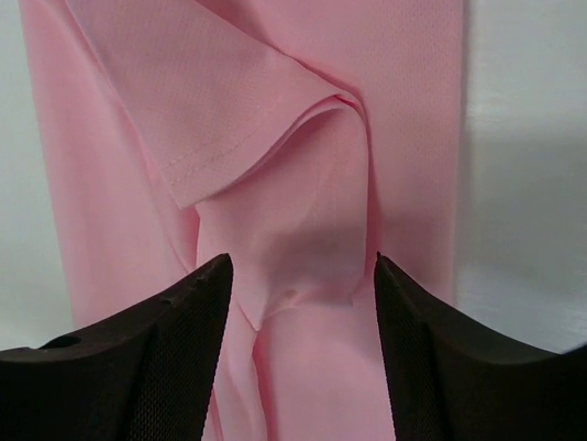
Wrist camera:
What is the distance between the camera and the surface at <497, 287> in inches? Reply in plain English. 5.8 inches from the camera.
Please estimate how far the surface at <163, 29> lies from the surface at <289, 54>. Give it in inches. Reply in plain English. My estimate is 1.7 inches.
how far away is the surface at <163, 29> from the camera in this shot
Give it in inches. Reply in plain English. The camera is 5.9 inches from the surface at <163, 29>.
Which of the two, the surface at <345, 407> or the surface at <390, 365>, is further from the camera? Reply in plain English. The surface at <345, 407> is deeper.
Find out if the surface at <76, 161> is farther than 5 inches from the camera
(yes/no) Yes.
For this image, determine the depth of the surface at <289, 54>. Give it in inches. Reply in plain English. It's 6.1 inches away.
